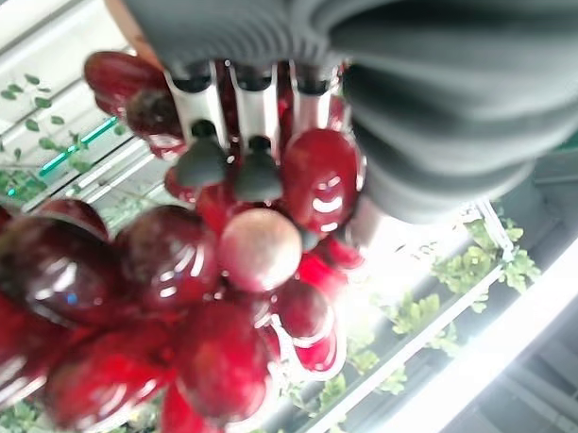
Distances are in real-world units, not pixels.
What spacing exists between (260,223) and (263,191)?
13 millimetres

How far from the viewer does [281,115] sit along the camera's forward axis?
0.153 meters

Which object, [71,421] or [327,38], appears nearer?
[327,38]

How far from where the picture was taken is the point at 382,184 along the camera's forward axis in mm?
89

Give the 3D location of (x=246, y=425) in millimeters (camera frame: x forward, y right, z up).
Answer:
(106, -16, -77)

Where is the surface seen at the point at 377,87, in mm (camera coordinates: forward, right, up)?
(70, 21, 30)

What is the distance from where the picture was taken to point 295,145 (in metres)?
0.113

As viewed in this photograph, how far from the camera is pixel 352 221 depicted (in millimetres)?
116

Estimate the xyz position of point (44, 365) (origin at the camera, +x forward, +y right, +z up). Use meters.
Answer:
(0.104, -0.086, -0.053)

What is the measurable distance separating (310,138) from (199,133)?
46 millimetres

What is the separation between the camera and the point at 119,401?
0.104 m

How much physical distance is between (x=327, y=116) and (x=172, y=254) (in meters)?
0.092

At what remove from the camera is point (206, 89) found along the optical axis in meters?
0.113

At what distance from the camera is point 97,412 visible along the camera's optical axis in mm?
101

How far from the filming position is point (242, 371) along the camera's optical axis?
10.4cm

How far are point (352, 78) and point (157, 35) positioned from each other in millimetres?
54

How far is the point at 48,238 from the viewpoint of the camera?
10.5 centimetres

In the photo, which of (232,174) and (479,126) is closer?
(479,126)

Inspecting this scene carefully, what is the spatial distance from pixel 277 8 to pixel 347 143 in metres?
0.053

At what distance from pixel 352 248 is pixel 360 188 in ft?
0.107

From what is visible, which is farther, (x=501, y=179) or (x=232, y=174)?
(x=232, y=174)
